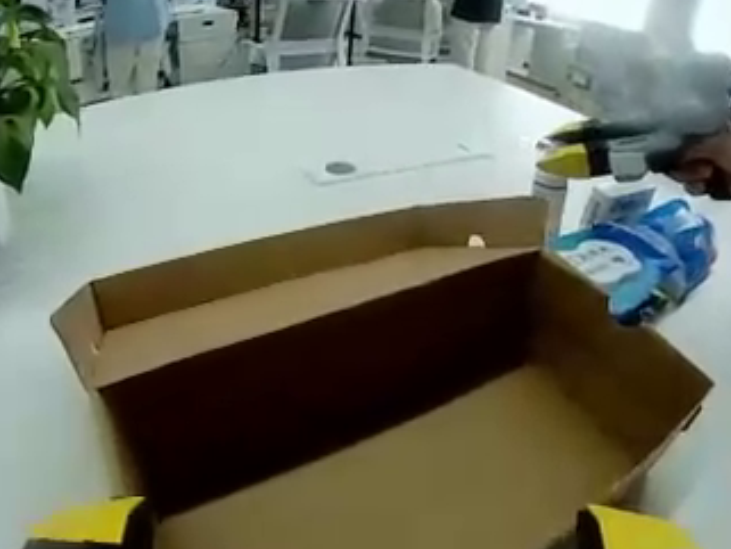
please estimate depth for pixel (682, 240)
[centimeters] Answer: around 43.5 centimetres
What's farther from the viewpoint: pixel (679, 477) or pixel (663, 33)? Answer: pixel (663, 33)
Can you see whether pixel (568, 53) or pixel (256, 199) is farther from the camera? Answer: pixel (568, 53)
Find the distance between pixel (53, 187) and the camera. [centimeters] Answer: around 55.0 centimetres
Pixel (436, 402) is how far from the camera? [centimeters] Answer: around 31.3 centimetres
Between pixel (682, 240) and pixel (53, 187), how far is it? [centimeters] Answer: around 77.8 centimetres
